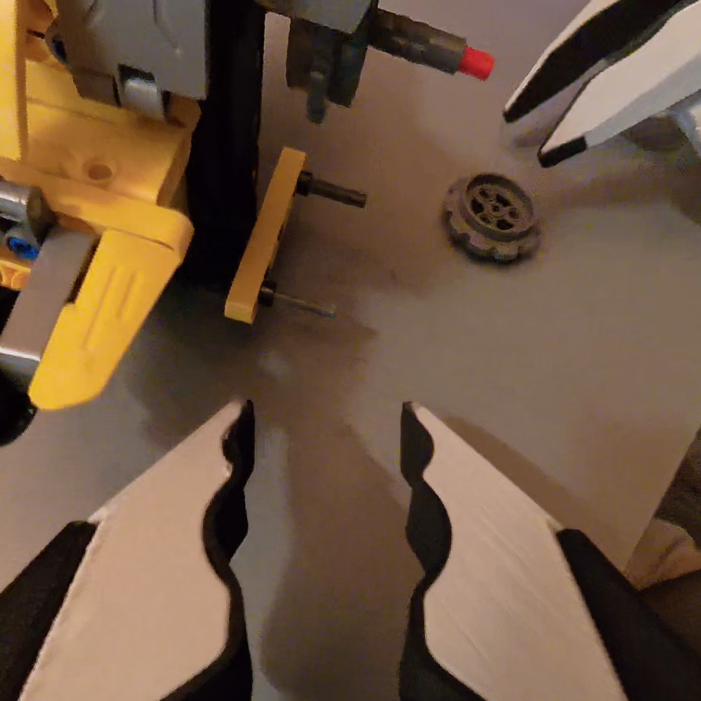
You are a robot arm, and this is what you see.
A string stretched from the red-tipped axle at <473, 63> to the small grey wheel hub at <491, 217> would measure 0.10 meters.
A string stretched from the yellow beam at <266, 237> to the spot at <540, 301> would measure 0.11 meters.
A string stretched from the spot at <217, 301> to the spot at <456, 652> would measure 0.15 meters.
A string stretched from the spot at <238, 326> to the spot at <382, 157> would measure 0.11 meters.
